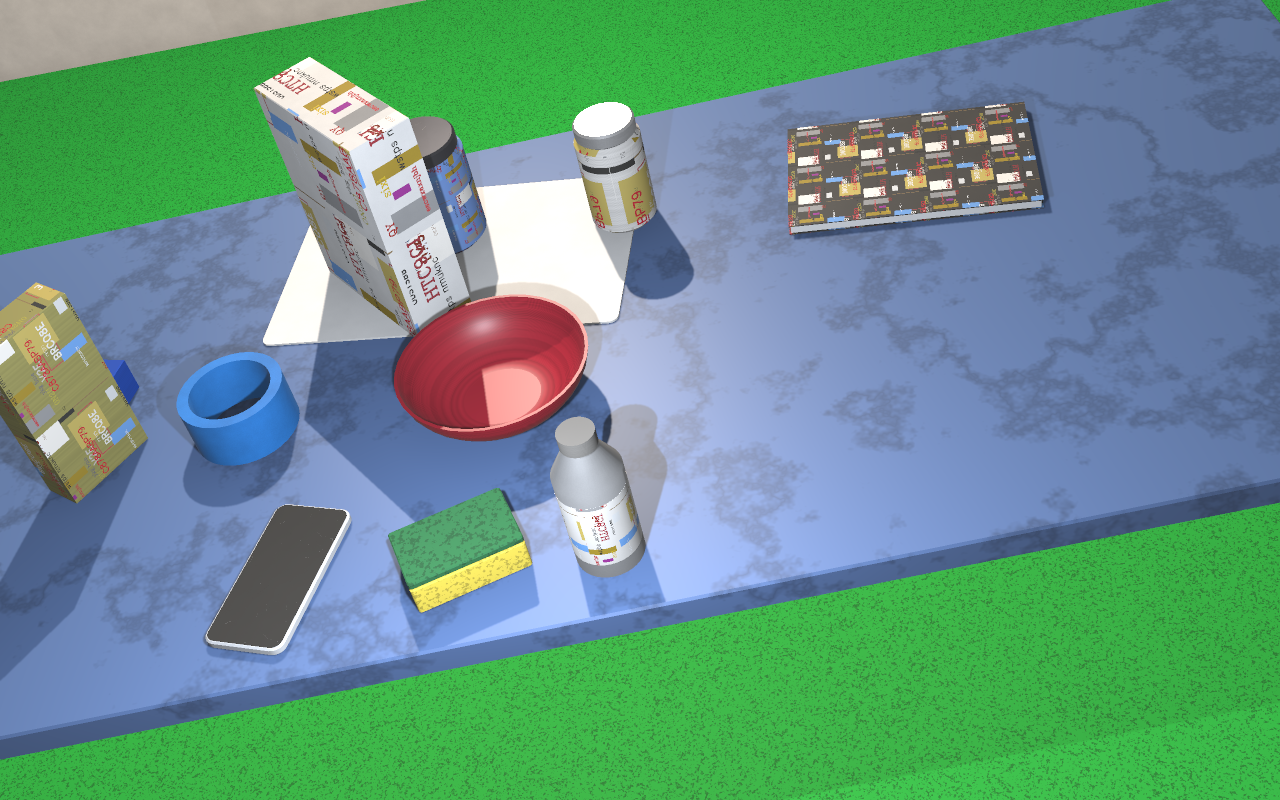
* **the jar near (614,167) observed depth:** 145 cm.
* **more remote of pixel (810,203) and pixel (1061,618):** Pixel (1061,618).
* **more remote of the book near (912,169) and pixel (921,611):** Pixel (921,611).
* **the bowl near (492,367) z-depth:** 140 cm.
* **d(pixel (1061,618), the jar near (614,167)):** 110 cm.
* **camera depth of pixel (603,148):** 144 cm.
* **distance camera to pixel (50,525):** 136 cm.
